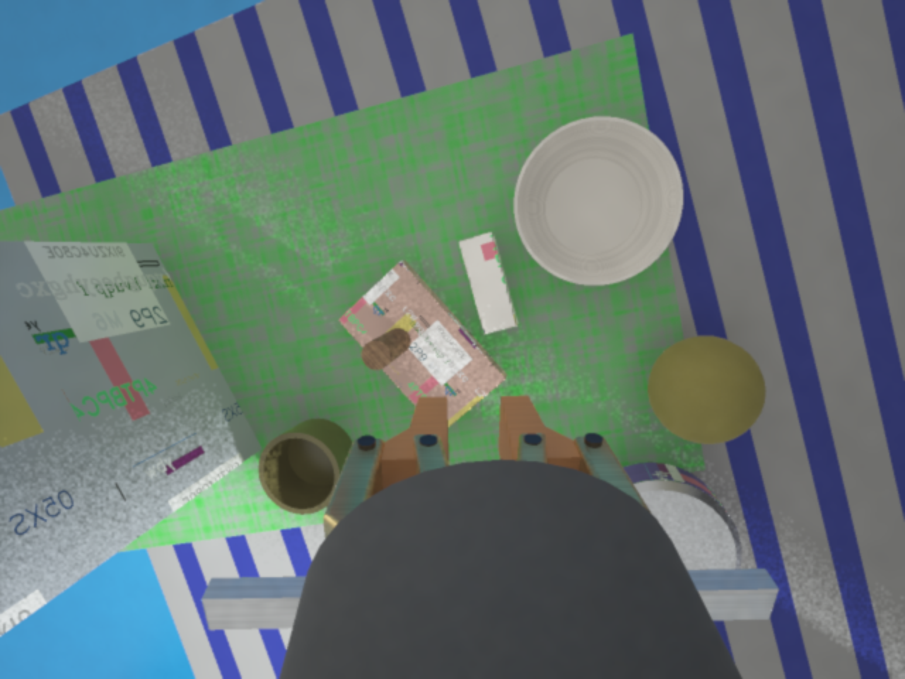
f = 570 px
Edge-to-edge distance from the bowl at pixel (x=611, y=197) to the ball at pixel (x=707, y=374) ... 4.3 centimeters
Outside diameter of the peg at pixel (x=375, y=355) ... 1.5 centimeters
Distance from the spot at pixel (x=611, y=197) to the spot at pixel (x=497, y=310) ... 8.9 centimeters
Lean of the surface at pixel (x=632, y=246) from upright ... 35 deg
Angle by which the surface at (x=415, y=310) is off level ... 0 deg
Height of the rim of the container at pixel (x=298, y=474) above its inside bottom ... 3.1 centimeters
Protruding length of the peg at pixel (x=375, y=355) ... 4.7 centimeters
